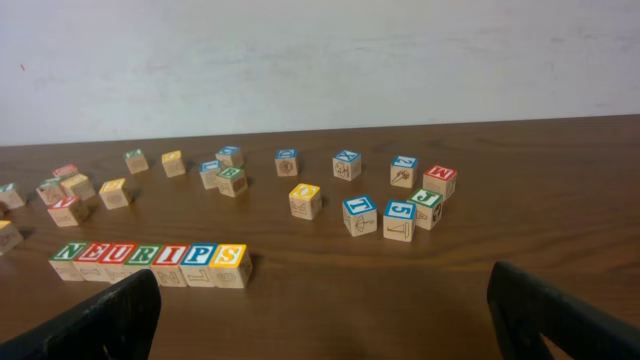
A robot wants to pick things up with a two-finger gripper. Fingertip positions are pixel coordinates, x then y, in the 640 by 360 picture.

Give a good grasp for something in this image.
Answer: [[331, 166], [365, 175]]

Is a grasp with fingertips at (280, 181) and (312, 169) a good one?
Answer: No

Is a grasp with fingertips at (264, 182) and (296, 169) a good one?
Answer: No

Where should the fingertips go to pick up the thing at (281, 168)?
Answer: [[272, 169], [306, 166]]

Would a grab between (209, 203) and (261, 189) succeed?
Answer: No

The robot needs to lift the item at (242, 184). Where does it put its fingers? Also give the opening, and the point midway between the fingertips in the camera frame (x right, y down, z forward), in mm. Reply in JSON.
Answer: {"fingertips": [[208, 194], [258, 181]], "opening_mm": 71, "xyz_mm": [-118, 14, 464]}

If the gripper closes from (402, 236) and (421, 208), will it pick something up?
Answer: No

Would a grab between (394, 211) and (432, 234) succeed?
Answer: Yes

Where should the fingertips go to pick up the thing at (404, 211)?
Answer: [[381, 215], [442, 230]]

